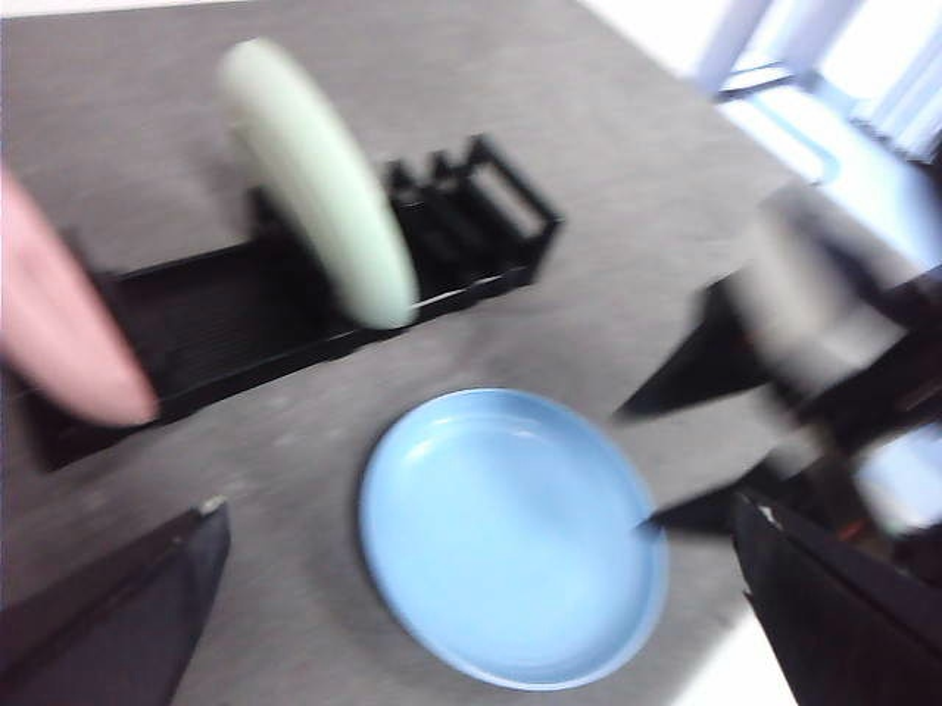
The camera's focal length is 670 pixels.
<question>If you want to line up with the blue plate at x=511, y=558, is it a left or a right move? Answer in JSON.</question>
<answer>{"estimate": "right"}</answer>
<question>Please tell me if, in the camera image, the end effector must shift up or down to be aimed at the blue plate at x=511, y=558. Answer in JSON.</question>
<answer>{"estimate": "down"}</answer>
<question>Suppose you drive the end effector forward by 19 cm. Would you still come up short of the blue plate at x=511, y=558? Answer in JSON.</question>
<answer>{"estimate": true}</answer>
